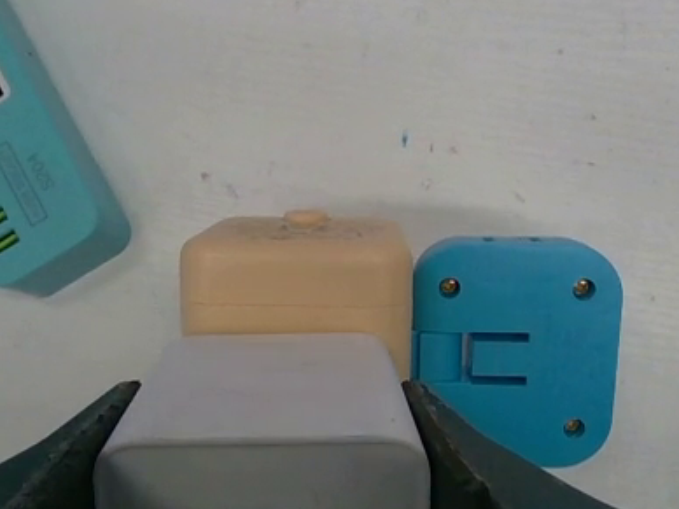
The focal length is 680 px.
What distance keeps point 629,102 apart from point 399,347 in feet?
0.505

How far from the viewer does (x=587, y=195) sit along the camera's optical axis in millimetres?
254

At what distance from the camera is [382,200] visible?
25.8cm

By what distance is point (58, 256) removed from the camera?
23.2 cm

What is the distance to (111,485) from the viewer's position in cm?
10.2

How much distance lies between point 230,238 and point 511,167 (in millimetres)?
134

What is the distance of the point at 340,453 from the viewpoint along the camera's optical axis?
10.3cm

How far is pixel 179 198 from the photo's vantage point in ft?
0.863

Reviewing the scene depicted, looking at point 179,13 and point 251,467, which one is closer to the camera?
point 251,467

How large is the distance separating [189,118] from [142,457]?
0.188 m

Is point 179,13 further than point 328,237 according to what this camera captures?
Yes

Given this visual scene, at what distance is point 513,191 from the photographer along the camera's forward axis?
0.256 m

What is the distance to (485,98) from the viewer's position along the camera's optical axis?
26.2 cm

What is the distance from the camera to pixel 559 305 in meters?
0.183

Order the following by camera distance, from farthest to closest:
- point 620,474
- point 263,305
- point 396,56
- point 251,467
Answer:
point 396,56 → point 620,474 → point 263,305 → point 251,467

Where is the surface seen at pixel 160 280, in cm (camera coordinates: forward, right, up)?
(25.9, -6.9, -1.0)

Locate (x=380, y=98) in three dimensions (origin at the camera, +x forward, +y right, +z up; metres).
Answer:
(0.264, 0.015, 0.059)

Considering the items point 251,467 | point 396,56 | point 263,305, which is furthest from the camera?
point 396,56

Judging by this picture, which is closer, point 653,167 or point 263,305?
point 263,305

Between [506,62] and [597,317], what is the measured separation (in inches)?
4.74

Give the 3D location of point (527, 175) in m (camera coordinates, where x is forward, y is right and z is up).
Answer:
(0.256, 0.069, 0.029)

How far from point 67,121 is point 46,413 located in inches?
4.42

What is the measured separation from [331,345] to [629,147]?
6.35 inches
